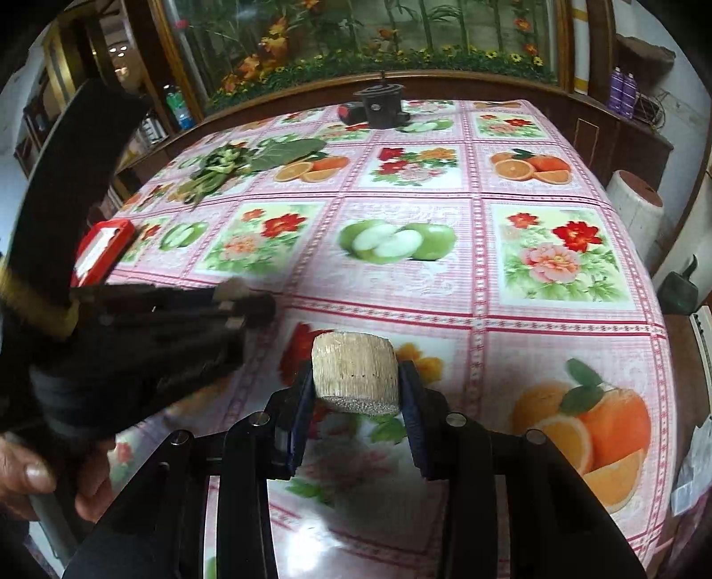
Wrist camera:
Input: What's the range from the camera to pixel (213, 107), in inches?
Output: 41.6
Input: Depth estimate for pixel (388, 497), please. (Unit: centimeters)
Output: 9.6
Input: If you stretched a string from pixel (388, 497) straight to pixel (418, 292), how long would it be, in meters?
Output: 0.112
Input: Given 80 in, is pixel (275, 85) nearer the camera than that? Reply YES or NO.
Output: YES.
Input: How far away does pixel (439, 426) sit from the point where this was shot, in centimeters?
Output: 7.5
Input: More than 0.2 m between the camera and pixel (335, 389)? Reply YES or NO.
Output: NO.
